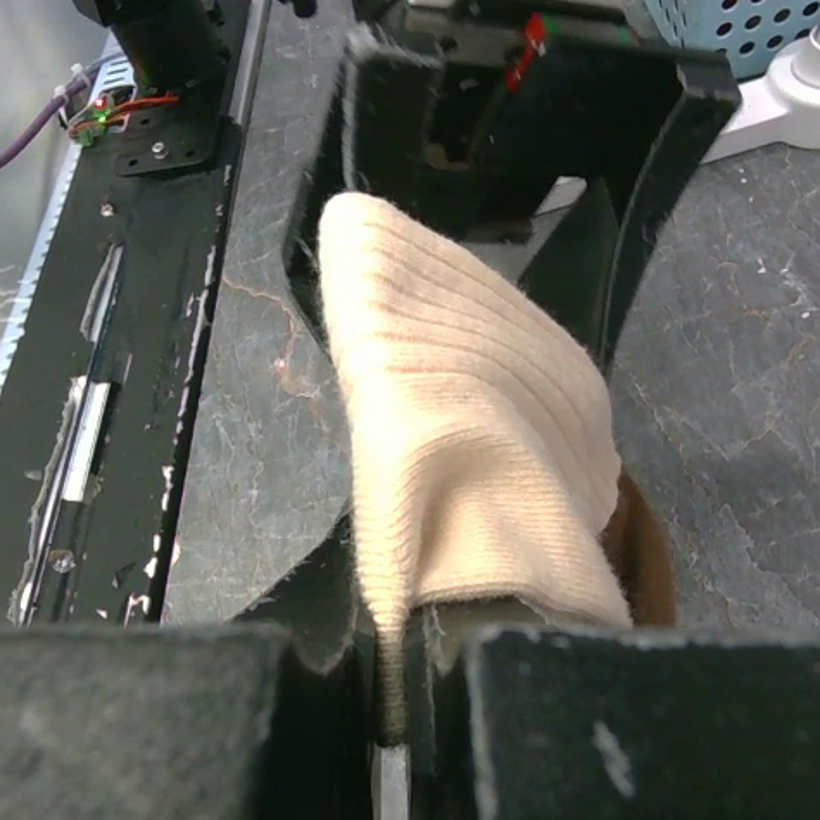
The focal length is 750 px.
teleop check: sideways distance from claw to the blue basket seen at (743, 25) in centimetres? Roughly 18.1 cm right for the blue basket.
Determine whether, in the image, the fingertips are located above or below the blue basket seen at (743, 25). The fingertips appear below the blue basket seen at (743, 25) in the image.
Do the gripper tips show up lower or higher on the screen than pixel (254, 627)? In the 2D image, the gripper tips appear higher than pixel (254, 627).
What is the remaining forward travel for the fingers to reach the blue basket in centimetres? 32.2 cm in the pointing direction.
